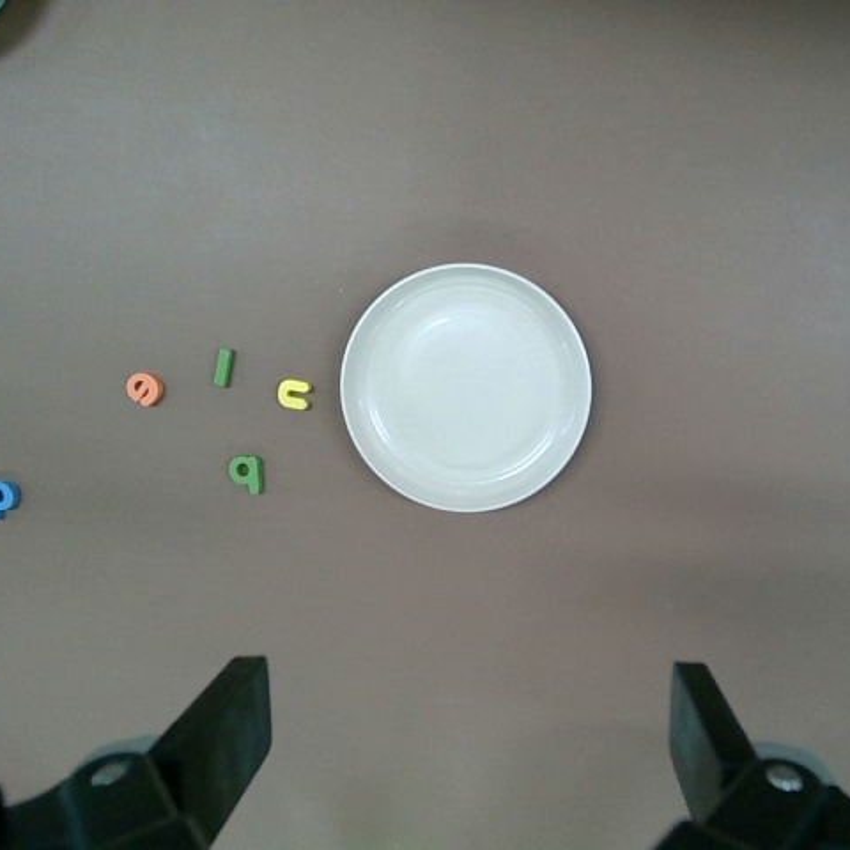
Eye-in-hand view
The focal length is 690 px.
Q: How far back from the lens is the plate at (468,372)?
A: 559 millimeters
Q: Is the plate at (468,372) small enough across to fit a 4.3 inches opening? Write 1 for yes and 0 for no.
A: 0
